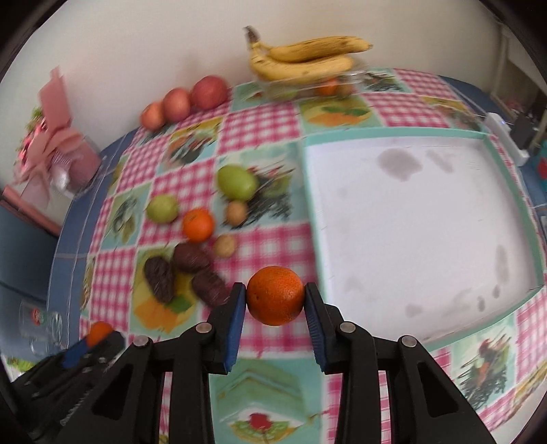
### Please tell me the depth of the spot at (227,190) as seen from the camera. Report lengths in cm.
21.8

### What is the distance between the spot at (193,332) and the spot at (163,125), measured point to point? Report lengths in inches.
19.1

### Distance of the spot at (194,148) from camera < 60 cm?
Yes

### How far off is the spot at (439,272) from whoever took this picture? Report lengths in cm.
15.1

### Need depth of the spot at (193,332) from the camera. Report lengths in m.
0.072

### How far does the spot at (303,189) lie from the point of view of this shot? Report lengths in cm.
22.5

